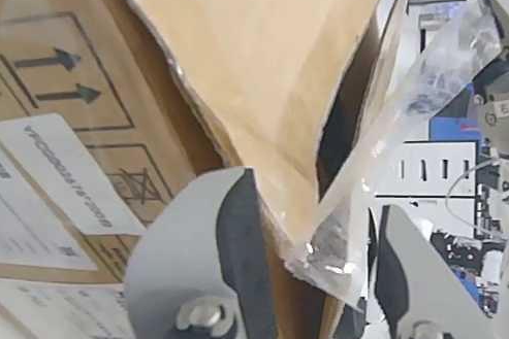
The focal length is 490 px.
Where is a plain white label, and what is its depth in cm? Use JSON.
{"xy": [48, 148], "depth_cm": 14.5}
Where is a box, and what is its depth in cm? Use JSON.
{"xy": [20, 51], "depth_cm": 12.0}
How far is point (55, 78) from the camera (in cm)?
12.4
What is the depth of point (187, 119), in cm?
13.3
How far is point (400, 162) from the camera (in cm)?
315.2
